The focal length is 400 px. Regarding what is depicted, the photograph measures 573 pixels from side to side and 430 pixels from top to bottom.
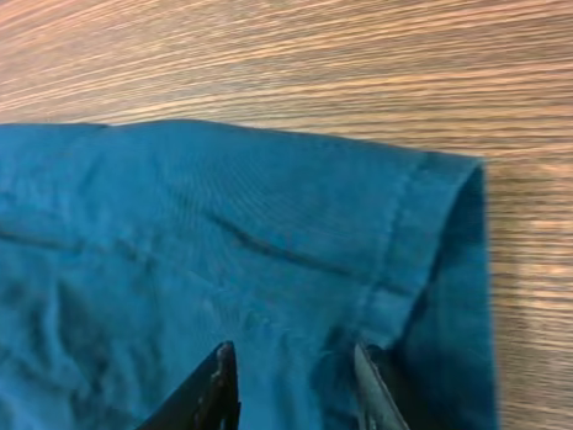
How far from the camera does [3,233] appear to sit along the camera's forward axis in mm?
214

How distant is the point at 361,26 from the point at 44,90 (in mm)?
182

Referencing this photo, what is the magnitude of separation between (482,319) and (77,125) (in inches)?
7.85

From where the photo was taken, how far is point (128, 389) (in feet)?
0.509

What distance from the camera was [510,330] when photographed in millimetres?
102

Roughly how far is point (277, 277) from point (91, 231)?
97 millimetres

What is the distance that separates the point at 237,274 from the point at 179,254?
28 millimetres

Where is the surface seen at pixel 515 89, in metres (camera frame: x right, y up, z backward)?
(0.067, 0.036, -0.112)

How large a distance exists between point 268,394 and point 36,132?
0.184 metres

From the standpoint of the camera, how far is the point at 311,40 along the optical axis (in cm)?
14.9

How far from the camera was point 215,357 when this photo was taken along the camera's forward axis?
0.083 metres

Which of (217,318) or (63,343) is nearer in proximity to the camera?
(217,318)

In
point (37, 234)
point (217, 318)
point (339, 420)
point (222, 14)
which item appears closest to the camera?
point (339, 420)

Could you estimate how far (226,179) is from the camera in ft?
0.486

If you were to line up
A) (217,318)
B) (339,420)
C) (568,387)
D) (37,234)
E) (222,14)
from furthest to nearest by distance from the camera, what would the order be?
1. (37,234)
2. (222,14)
3. (217,318)
4. (339,420)
5. (568,387)

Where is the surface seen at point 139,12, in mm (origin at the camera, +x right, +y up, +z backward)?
(-72, 100, -200)

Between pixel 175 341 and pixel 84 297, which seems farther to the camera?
pixel 84 297

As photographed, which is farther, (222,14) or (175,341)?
(222,14)

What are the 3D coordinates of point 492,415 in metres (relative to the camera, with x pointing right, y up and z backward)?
(0.053, -0.052, -0.100)

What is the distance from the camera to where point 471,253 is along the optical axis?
0.352 feet

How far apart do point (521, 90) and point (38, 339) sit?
0.213 metres

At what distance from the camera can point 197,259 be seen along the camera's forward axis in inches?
5.90

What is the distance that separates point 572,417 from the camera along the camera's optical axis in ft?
0.303
